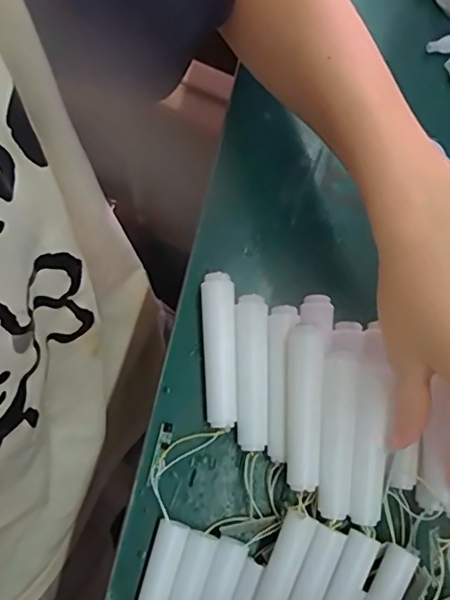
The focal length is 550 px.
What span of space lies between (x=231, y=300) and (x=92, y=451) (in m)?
0.24

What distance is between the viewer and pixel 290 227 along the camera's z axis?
36.1cm

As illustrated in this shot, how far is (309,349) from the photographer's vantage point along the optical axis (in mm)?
304

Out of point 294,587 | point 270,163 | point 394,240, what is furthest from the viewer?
point 270,163

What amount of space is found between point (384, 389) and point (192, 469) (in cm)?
11.7

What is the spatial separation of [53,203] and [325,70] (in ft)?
0.53

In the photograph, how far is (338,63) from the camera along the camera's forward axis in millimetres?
280

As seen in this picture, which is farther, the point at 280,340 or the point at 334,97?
the point at 280,340

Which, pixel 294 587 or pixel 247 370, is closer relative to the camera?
pixel 294 587

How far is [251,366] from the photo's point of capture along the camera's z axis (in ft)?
1.03

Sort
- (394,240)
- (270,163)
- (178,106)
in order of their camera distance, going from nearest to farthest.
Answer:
(394,240), (270,163), (178,106)

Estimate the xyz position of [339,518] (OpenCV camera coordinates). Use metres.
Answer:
(0.062, 0.117, 0.286)

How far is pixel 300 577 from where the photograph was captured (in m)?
0.28

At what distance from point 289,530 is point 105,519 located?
322 mm

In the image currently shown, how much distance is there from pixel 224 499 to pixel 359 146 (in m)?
0.20

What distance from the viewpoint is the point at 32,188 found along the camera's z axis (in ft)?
0.93

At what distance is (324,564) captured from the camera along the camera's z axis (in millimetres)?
279

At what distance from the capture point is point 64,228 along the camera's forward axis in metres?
0.33

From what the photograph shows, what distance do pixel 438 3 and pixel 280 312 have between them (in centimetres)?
27.2

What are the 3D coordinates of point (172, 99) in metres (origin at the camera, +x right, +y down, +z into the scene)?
(-0.070, -0.261, 0.734)

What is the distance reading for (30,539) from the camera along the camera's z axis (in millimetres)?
464

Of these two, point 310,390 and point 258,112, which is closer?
point 310,390

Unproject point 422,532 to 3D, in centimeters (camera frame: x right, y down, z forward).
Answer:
(11.2, 13.2, 30.4)
